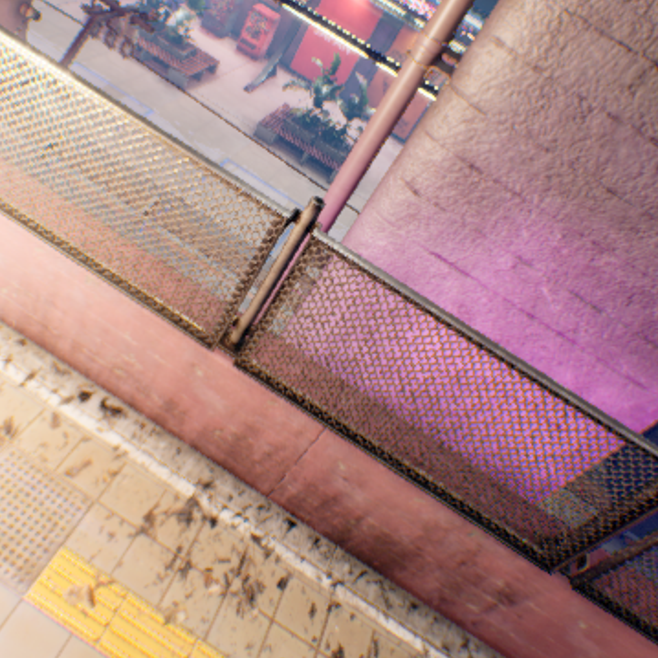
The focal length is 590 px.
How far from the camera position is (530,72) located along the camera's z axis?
381cm

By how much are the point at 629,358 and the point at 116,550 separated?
13.2ft

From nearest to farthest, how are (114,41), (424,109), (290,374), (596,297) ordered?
(290,374) → (596,297) → (114,41) → (424,109)

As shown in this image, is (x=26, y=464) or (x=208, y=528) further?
(x=208, y=528)

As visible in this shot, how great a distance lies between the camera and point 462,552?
4.23 meters

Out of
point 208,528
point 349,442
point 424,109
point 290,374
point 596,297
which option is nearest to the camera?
point 290,374

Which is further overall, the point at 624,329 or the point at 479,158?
the point at 624,329

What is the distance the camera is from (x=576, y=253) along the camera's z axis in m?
4.48

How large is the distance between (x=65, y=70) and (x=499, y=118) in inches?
112

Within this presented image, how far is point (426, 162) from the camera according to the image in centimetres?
442

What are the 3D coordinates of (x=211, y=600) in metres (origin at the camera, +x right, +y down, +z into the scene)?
(-0.76, 1.68, 3.98)

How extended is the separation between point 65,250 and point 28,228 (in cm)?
28

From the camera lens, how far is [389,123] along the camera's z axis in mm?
4687

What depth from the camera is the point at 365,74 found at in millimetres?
24620

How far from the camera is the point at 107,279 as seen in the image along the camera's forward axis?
369 cm

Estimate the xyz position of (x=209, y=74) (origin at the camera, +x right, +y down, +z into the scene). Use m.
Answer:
(-4.76, -10.21, 21.89)

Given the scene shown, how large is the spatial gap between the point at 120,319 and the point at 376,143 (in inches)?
99.3

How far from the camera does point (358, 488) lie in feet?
13.7

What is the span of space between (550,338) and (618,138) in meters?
1.71

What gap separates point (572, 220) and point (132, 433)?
3581 millimetres

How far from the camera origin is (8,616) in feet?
11.1

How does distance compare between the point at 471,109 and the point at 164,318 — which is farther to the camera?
the point at 471,109

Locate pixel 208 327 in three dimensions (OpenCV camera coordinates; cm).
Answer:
(-77, -4, 370)
